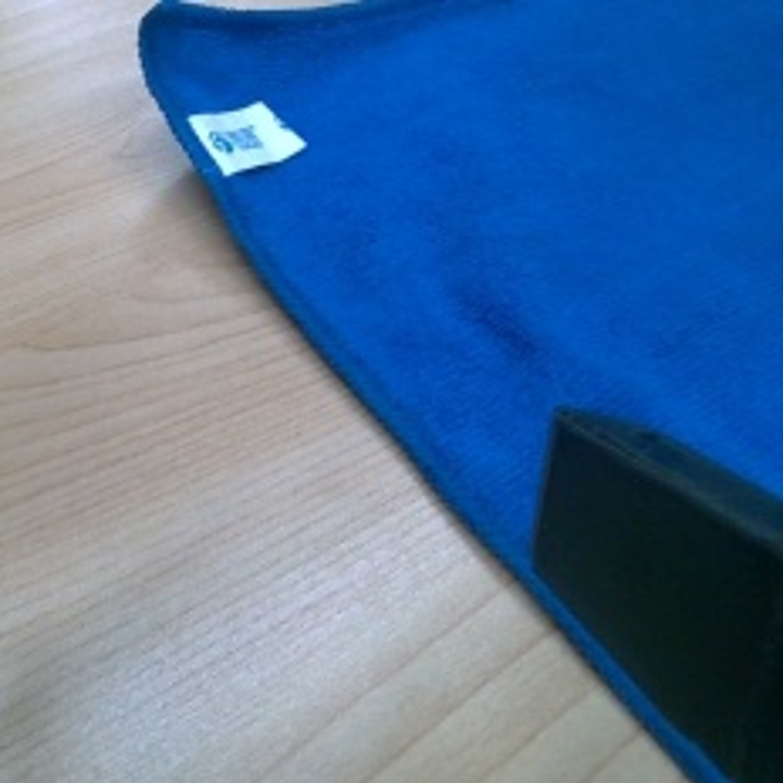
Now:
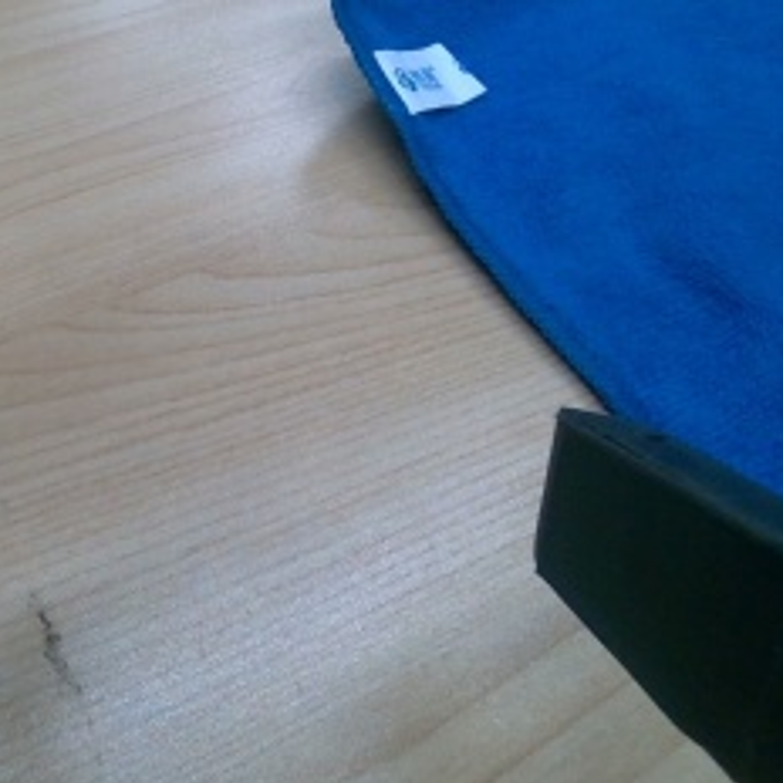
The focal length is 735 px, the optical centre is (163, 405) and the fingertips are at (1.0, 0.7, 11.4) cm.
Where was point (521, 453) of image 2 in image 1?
[327, 510]
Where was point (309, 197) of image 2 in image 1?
[132, 262]
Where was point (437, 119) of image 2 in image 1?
[253, 178]
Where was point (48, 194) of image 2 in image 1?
out of view
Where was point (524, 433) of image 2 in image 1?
[332, 489]
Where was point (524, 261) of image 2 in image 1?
[335, 315]
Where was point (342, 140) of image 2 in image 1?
[167, 202]
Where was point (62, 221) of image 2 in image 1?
out of view
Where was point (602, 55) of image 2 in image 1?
[417, 105]
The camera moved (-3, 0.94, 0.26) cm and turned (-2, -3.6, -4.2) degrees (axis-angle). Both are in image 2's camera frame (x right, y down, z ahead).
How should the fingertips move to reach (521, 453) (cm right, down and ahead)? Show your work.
In image 1: (327, 510)
Lens distortion: small
Without the rotation = (327, 510) rotated by (2, 3.6, 4.2) degrees = (368, 499)
Disparity in x = 368 − 521 = -153 px
Pixels from centre = 368 − 163 = 205 px
Depth = (focal length × move right − pixels from centre × move ahead) ÷ disparity = (735 × (-3) − 205 × 0.26) ÷ (-153) = (-2205 − 53.3) ÷ (-153) = -2258.3 ÷ (-153) = 14.8 cm
Right of the camera = (x − centre x) × depth ÷ focal length = (521 − 163) × 14.8 ÷ 735 = 7.2 cm
Down from the camera = (y − centre y) × depth ÷ focal length = (453 − 405) × 14.8 ÷ 735 = 1.0 cm
Offset = (right, down, depth) − fingertips = (7.2, 1.0, 14.8) − (1.0, 0.7, 11.4) = (6.2, 0.3, 3.4) cm
Between the fingers? no
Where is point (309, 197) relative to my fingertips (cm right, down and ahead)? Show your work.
In image 1: (132, 262)
Lens distortion: small
Without the rotation = (132, 262) rotated by (2, 3.6, 4.2) degrees = (190, 235)
Disparity in x = 190 − 309 = -119 px
Pixels from centre = 190 − 163 = 27 px
Depth = (focal length × move right − pixels from centre × move ahead) ÷ disparity = (735 × (-3) − 27 × 0.26) ÷ (-119) = (-2205 − 7.02) ÷ (-119) = -2212.02 ÷ (-119) = 18.6 cm
Right of the camera = (x − centre x) × depth ÷ focal length = (309 − 163) × 18.6 ÷ 735 = 3.7 cm
Down from the camera = (y − centre y) × depth ÷ focal length = (197 − 405) × 18.6 ÷ 735 = -5.3 cm
Offset = (right, down, depth) − fingertips = (3.7, -5.3, 18.6) − (1.0, 0.7, 11.4) = (2.7, -6.0, 7.2) cm
Between the fingers? no
